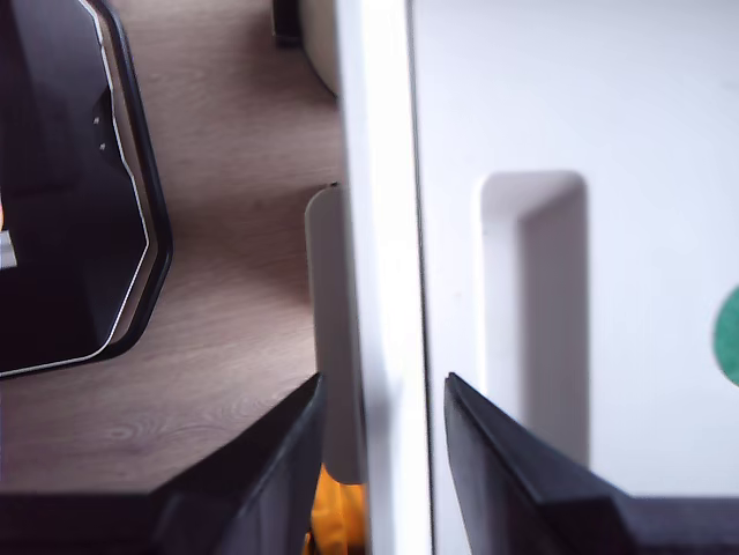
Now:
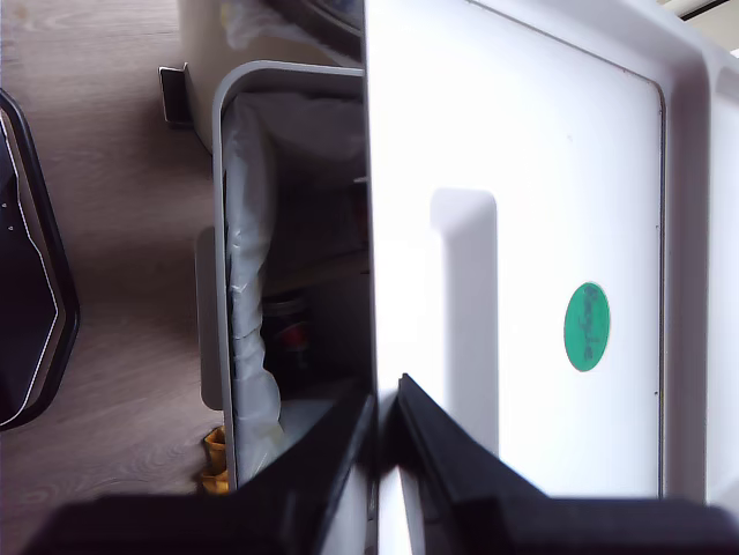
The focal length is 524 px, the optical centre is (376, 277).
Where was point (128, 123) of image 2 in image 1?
[232, 37]
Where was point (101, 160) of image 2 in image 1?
[201, 79]
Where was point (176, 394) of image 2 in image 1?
[265, 344]
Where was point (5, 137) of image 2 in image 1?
[100, 45]
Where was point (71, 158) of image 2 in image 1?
[170, 76]
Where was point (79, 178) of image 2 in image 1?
[178, 98]
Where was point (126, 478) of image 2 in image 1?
[210, 425]
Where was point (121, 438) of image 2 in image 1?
[208, 384]
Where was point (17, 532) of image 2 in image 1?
[99, 468]
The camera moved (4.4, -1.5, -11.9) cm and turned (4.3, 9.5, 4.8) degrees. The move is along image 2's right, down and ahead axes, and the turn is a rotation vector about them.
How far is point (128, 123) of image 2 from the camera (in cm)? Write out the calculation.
Match in image 1: (232, 37)
Lens distortion: small
Without the rotation = (232, 37) rotated by (-4.3, -9.5, -4.8) degrees = (120, 86)
Parallax in y = 86 - 123 = -37 px
Pixels from centre = 86 - 277 = -191 px
Depth = (focal length * move down - pixels from centre * move ahead) / parallax = (524 * (-1.5) - (-191) * (-11.9)) / (-37) = (-786 - 2272.9) / (-37) = -3058.9 / (-37) = 82.7 cm
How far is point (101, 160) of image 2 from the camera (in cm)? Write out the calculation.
Match in image 1: (201, 79)
Lens distortion: small
Without the rotation = (201, 79) rotated by (-4.3, -9.5, -4.8) degrees = (88, 129)
Parallax in y = 129 - 160 = -31 px
Pixels from centre = 129 - 277 = -148 px
Depth = (focal length * move down - pixels from centre * move ahead) / parallax = (524 * (-1.5) - (-148) * (-11.9)) / (-31) = (-786 - 1761.2) / (-31) = -2547.2 / (-31) = 82.2 cm
